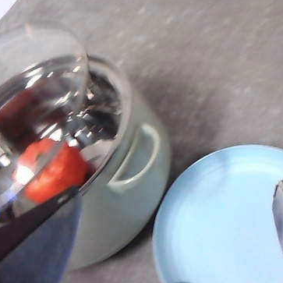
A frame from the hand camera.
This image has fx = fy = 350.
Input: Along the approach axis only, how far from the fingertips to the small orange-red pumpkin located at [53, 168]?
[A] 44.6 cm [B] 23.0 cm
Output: B
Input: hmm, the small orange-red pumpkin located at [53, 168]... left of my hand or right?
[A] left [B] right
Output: A
